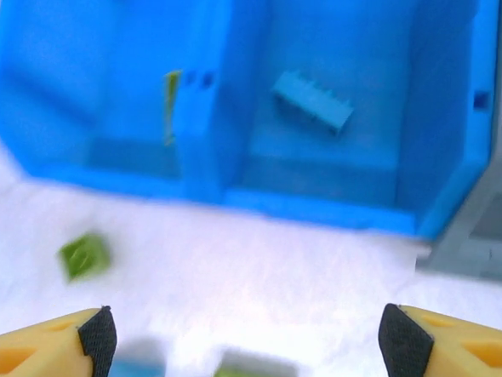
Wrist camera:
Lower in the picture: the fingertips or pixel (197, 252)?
the fingertips
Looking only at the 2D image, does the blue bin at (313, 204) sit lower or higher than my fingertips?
higher
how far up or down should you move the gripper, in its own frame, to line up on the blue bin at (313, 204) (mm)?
30 down
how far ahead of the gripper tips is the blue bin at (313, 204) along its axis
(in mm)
132
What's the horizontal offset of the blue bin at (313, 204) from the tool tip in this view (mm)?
46 right
